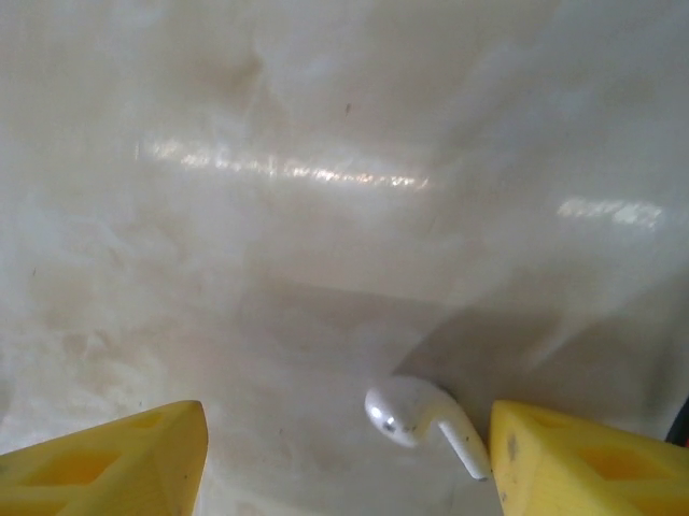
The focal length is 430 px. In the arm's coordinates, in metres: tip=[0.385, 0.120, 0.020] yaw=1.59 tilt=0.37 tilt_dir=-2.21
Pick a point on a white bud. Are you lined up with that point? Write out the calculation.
White bud: at (425, 417)
Spot straight below the gripper: (359, 399)
Offset right in the image ≈ 0.016 m
Offset up in the image ≈ 0.001 m
Image right, in the arm's axes = (cos(yaw), sin(yaw)) = (cos(1.59), sin(1.59)) = (-0.019, 1.000)
Image up, in the arm's axes = (-sin(yaw), cos(yaw)) = (-1.000, -0.019)
Move = offset right × image right + offset up × image up = 0.016 × (-0.019, 1.000) + 0.001 × (-1.000, -0.019) = (-0.001, 0.016) m
Target = tip + move = (0.385, 0.120) + (-0.001, 0.016) = (0.384, 0.136) m
Length of the move = √((-0.001)² + 0.016²) = 0.016 m
Lined up (within 0.02 m)? 0.016 < 0.02, so yes
